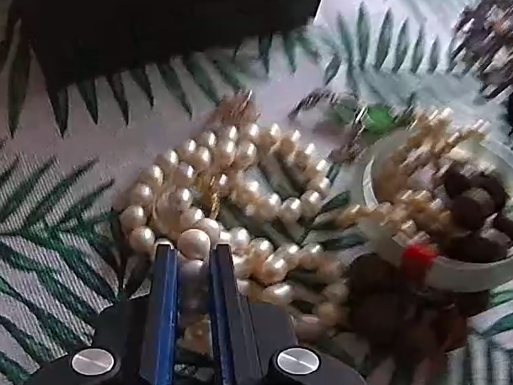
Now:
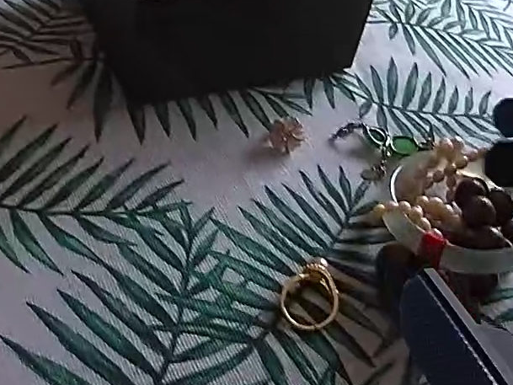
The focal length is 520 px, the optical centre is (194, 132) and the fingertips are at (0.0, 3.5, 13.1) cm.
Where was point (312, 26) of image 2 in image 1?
out of view
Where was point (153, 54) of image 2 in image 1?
[68, 26]
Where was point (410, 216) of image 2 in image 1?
[390, 225]
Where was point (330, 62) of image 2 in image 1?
[288, 18]
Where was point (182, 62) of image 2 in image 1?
[104, 32]
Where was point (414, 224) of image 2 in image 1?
[395, 235]
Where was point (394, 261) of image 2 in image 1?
[370, 274]
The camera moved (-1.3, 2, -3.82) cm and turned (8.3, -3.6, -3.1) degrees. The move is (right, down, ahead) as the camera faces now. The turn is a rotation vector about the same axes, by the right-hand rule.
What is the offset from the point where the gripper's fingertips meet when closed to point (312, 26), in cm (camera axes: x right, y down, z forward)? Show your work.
In image 1: out of view, so can't triangulate
Depth by eye ~ 23.8 cm
Right of the camera ~ 5.6 cm
Down from the camera ~ -5.0 cm
Offset = (right, down, depth) - fingertips = (5.6, -5.0, 23.8) - (0.0, 3.5, 13.1) = (5.6, -8.5, 10.7) cm
Between the fingers? no
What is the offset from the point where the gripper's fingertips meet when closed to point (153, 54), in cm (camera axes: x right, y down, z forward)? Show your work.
In image 1: (68, 26)
Lens distortion: small
Corrected for the turn = (68, 26) rotated by (-8.3, 3.6, 3.1) degrees = (108, 98)
Parallax in x = 108 - 153 = -45 px
Pixels from centre = 108 - 194 = -86 px
Depth = (focal length * move right - pixels from centre * move ahead) / parallax = (520 * (-1.3) - (-86) * (-3.82)) / (-45) = (-676 - 328.52) / (-45) = -1004.52 / (-45) = 22.3 cm
Right of the camera = (x - centre x) * depth / focal length = (153 - 194) * 22.3 / 520 = -1.8 cm
Down from the camera = (y - centre y) * depth / focal length = (54 - 132) * 22.3 / 520 = -3.3 cm
Offset = (right, down, depth) - fingertips = (-1.8, -3.3, 22.3) - (0.0, 3.5, 13.1) = (-1.8, -6.8, 9.2) cm
Between the fingers? no
